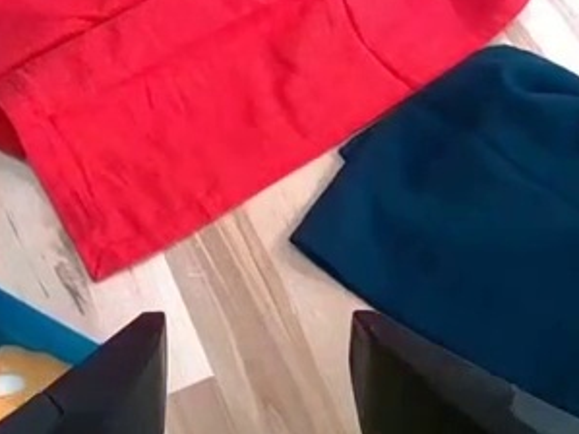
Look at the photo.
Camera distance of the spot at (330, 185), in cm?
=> Approx. 36.8 centimetres
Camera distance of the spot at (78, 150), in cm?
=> Approx. 34.7 centimetres
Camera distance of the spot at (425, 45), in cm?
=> Approx. 41.9 centimetres
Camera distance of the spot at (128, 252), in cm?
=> Approx. 33.0 centimetres
